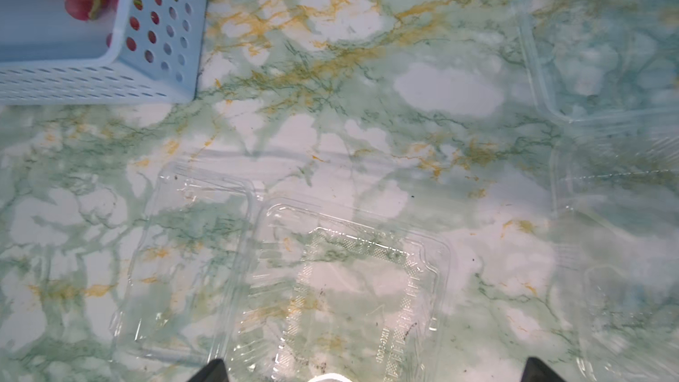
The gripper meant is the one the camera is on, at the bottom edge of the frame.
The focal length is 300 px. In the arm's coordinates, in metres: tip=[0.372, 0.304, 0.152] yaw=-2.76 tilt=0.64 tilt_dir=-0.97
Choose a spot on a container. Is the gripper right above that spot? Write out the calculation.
Container: at (668, 190)
Where the gripper would land: (397, 306)
Gap right in the image ≈ 0.188 m
Gap up in the image ≈ 0.079 m
Image right, in the arm's axes = (cos(yaw), sin(yaw)) = (cos(-2.76), sin(-2.76)) = (-0.928, -0.372)
Image up, in the arm's axes = (-sin(yaw), cos(yaw)) = (0.372, -0.928)
Move = gap right × image right + gap up × image up = 0.188 × (-0.928, -0.372) + 0.079 × (0.372, -0.928) = (-0.145, -0.143) m
Goal = tip + move = (0.372, 0.304) + (-0.145, -0.143) = (0.227, 0.161) m
Distance to move = √((-0.145)² + (-0.143)²) = 0.204 m
Lined up (within 0.02 m)? 0.204 ≥ 0.02, so no
